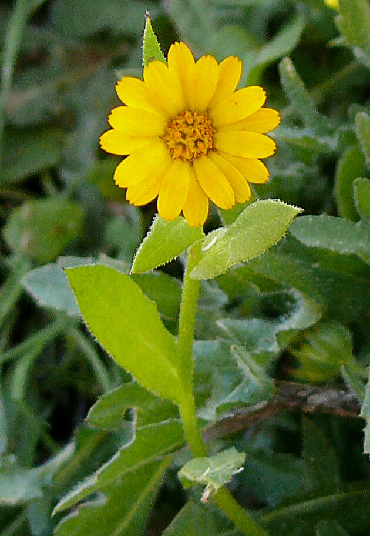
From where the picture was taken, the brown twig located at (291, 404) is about 14 cm away.
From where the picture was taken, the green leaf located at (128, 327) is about 13 cm away.
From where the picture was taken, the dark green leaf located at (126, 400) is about 14 cm away.
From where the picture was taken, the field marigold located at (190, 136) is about 12 cm away.
